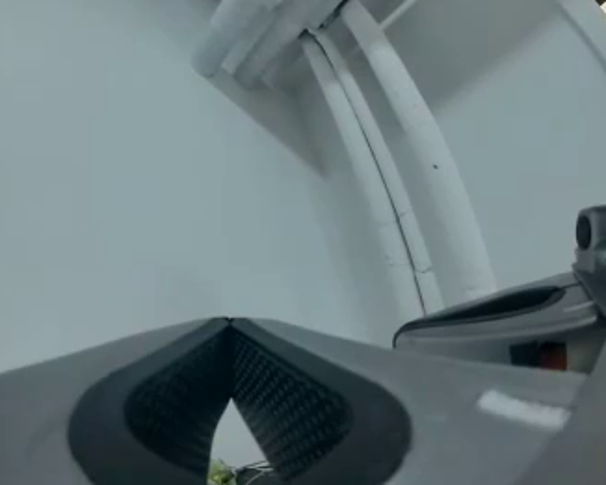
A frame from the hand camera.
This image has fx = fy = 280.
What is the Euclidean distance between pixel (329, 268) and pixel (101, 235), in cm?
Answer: 75.6 cm.
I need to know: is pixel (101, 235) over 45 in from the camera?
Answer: No.
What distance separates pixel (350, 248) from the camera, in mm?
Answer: 1137 mm.
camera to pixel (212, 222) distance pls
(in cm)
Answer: 75.1 cm.
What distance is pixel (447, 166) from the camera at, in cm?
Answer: 66.4 cm.
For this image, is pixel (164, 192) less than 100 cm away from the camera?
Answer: Yes.
